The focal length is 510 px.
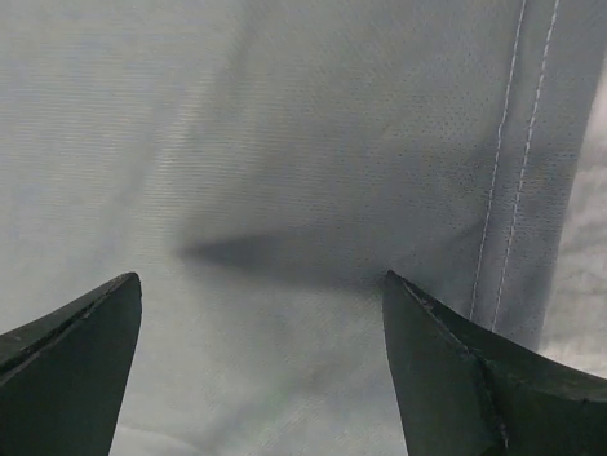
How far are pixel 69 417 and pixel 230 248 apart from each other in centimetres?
7.4

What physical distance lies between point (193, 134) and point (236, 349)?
77 millimetres

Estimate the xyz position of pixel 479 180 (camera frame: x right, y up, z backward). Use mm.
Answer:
(46, 13, -136)

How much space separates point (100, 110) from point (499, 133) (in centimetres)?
11.3

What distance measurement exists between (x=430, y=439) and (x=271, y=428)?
101 mm

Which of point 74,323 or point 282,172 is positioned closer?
point 74,323

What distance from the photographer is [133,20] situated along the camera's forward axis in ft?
0.445

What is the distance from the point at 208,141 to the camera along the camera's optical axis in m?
0.147

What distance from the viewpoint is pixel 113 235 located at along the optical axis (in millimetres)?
168

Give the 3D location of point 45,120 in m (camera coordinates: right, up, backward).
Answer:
(-0.081, 0.034, -0.155)

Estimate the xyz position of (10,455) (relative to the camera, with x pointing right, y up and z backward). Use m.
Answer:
(-0.045, -0.035, -0.076)

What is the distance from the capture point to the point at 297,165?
144 millimetres

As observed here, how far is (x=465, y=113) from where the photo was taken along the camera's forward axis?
129mm

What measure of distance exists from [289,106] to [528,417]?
3.86 inches

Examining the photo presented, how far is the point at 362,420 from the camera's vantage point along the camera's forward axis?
18.1cm

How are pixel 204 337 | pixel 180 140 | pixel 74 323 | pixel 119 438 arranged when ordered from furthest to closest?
pixel 119 438 > pixel 204 337 > pixel 180 140 > pixel 74 323

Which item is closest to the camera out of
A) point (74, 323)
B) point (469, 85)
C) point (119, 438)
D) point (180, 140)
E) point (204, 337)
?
point (74, 323)

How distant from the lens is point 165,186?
6.14 inches

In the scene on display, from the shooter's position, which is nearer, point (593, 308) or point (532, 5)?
point (532, 5)

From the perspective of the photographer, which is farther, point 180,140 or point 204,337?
point 204,337

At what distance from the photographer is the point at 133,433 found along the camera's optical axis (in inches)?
8.29

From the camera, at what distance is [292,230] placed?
0.154 metres

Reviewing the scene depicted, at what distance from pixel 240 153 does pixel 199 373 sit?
0.089 m
